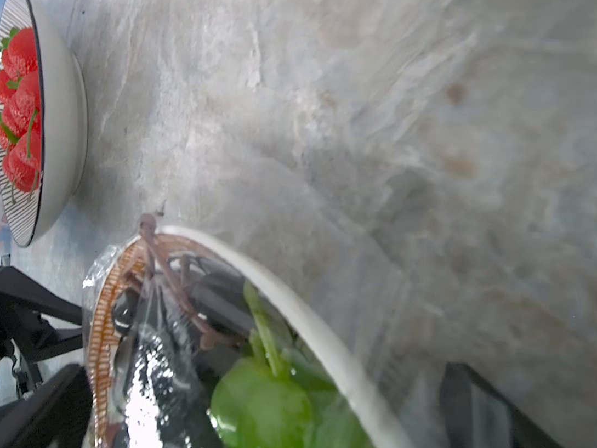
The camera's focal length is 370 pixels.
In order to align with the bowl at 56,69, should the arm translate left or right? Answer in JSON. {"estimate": "left"}
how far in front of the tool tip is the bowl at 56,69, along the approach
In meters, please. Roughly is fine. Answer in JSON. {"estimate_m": 0.19}
